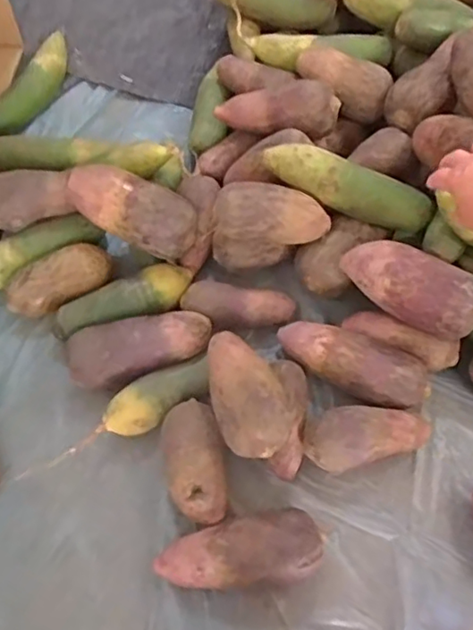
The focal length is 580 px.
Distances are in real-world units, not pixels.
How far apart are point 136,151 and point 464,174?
1.384 ft

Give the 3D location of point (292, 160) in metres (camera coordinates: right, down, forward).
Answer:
(0.068, -0.185, 0.712)

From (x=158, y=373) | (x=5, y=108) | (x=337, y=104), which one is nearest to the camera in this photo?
(x=158, y=373)

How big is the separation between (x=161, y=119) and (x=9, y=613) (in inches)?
28.18

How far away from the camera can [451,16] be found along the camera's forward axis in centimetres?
81.6

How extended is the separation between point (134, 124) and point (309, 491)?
0.613m

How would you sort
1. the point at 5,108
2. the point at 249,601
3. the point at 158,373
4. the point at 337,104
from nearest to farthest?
the point at 249,601
the point at 158,373
the point at 337,104
the point at 5,108

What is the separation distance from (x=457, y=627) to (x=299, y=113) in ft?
2.101

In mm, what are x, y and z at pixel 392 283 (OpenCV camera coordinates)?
(180, -35, 669)

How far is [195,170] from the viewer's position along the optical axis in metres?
0.828

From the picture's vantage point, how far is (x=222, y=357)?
66.1cm

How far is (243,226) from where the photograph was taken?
0.702m

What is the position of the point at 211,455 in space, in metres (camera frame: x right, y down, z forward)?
(-0.028, 0.156, 0.636)

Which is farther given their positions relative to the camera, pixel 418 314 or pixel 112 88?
pixel 112 88

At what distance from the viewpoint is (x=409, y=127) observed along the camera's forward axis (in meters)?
0.767

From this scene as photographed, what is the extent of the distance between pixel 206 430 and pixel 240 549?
0.132 metres

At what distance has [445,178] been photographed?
0.604 metres

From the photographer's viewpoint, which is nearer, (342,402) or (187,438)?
(187,438)

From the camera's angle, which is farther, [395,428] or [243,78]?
[243,78]

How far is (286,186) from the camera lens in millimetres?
734

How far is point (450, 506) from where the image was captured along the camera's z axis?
0.669m

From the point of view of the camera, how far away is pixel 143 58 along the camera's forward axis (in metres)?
0.953

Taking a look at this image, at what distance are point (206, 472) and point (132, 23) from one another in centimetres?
82.2
